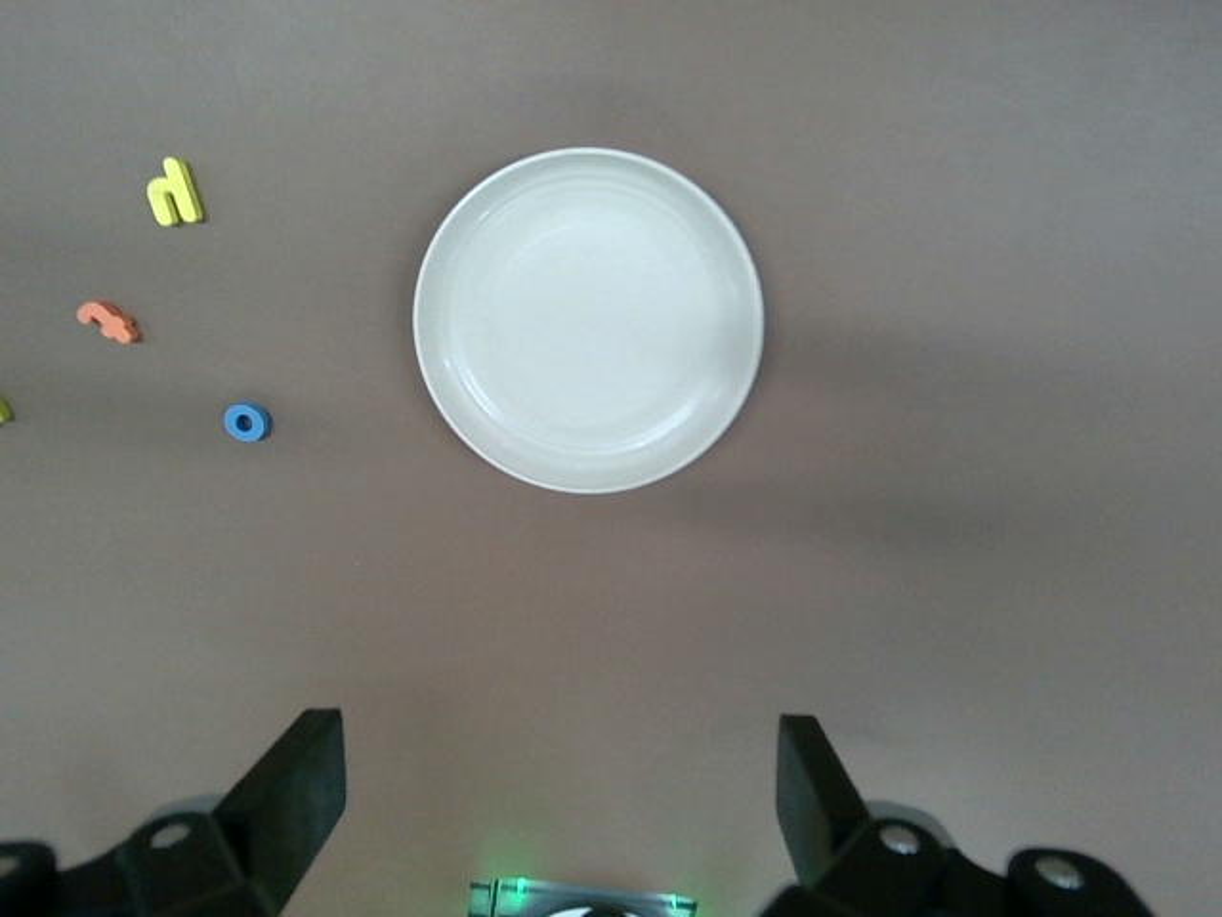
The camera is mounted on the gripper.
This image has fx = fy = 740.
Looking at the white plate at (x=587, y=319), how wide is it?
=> about 7.8 inches
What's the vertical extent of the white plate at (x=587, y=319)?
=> about 0.8 inches
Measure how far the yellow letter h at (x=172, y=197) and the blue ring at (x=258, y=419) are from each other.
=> about 5.3 inches
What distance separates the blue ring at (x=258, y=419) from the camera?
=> about 18.1 inches
